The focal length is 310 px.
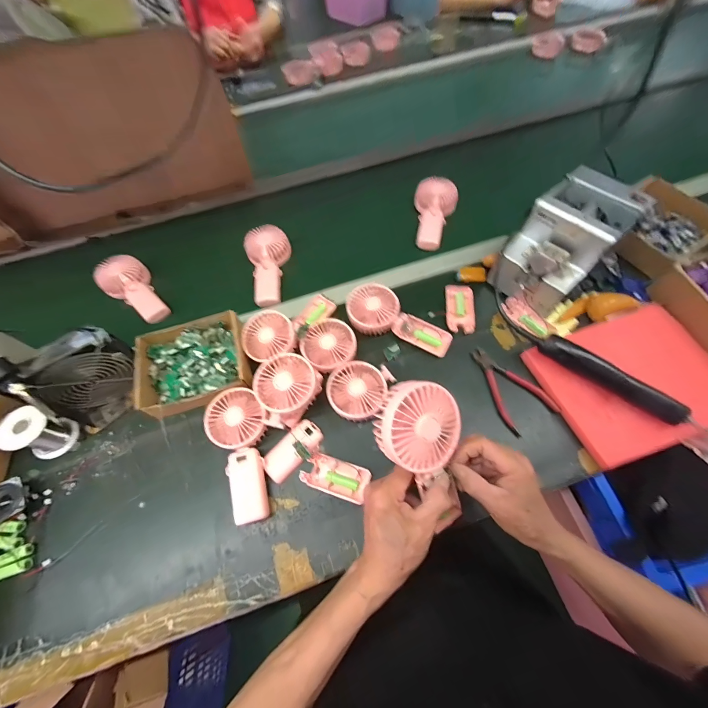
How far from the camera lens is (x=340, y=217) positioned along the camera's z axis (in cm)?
112.7

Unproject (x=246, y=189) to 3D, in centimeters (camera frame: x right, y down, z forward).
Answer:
(-26.3, -40.5, 76.5)

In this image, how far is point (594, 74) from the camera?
0.90m

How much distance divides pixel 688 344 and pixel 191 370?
0.80m

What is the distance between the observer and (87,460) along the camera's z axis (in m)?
0.48

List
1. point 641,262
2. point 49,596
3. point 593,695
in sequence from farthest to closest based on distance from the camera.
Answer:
point 641,262, point 49,596, point 593,695

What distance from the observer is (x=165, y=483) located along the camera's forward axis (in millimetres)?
454

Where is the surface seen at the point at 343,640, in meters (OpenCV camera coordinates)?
(-0.010, 0.257, 0.279)

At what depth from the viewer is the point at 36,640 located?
38.0cm

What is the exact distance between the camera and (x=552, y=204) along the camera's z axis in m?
0.47

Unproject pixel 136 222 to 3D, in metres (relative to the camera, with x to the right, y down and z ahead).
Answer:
(-0.498, -0.302, 0.713)

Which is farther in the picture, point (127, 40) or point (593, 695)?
point (127, 40)

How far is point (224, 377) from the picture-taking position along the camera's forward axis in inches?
19.54

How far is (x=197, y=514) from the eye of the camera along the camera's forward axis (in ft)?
1.43

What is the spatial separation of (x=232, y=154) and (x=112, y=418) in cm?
61.3

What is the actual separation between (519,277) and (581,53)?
35.52 inches

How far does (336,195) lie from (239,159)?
1.461 feet

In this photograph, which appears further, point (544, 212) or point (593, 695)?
point (544, 212)

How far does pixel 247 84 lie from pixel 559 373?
1161mm

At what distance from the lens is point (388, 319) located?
1.738ft

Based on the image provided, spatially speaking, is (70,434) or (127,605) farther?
(70,434)

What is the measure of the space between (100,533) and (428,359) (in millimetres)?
545

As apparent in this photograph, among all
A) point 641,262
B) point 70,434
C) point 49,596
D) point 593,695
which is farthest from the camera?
point 641,262
